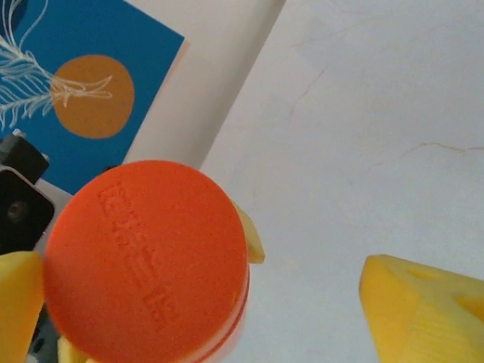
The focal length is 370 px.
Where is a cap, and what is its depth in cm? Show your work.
Location: (148, 261)
Edges: (45, 261), (248, 261)
Apparent span = 248 - 45 = 203 px
Real span: about 4.9 cm
Distance = focal length * real span / apparent span = 370 * 4.9 / 203 = 8.9 cm
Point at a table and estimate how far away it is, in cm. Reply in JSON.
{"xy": [385, 103], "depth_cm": 42.7}
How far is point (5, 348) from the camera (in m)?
0.078
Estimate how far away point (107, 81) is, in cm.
70.3
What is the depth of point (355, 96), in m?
0.471
